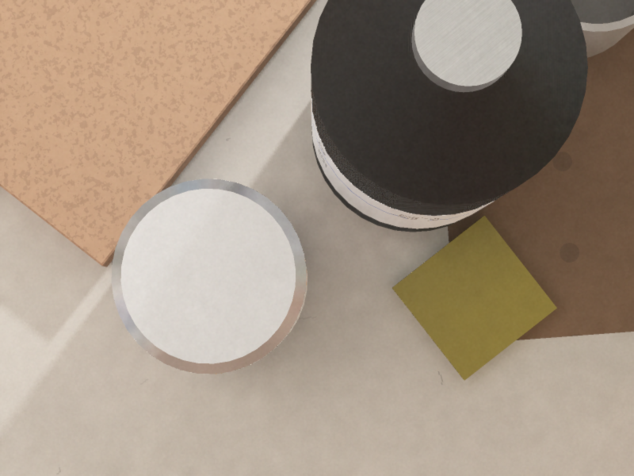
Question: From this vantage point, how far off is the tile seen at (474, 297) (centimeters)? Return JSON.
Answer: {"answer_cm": 86.6}

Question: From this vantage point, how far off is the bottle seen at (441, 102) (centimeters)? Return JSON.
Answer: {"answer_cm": 59.2}

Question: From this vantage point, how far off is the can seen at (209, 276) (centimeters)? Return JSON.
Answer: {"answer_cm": 76.3}

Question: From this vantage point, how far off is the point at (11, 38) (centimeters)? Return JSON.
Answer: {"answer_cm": 85.4}

